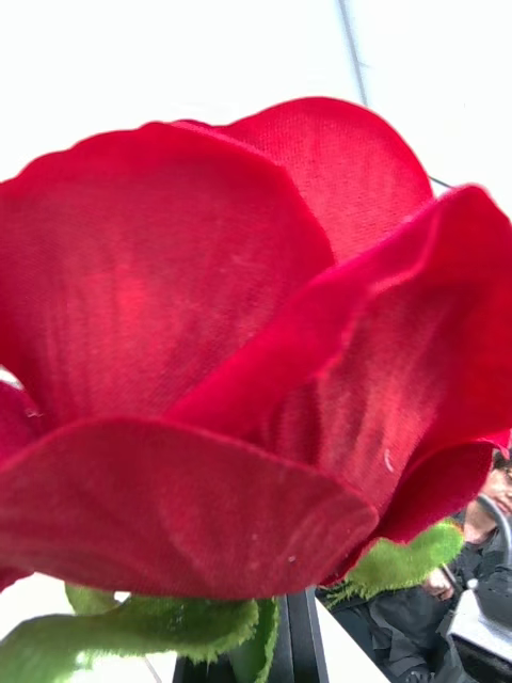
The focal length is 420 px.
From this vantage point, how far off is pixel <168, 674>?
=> Depth: 19.1 inches.
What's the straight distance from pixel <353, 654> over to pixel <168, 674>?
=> I get 12.6 inches.
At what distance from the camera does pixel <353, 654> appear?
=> Looks like 25.5 inches.
